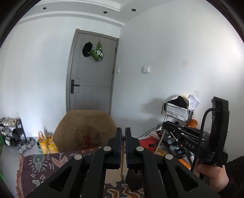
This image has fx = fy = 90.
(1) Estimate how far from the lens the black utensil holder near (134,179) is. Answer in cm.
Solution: About 26.0 cm.
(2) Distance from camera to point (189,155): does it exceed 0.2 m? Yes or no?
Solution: Yes.
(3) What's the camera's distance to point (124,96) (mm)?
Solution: About 1496 mm.
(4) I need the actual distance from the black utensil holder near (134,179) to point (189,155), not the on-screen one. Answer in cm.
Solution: About 35.9 cm.
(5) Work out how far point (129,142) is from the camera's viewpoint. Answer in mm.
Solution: About 89 mm.
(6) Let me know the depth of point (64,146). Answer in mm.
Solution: About 563 mm.
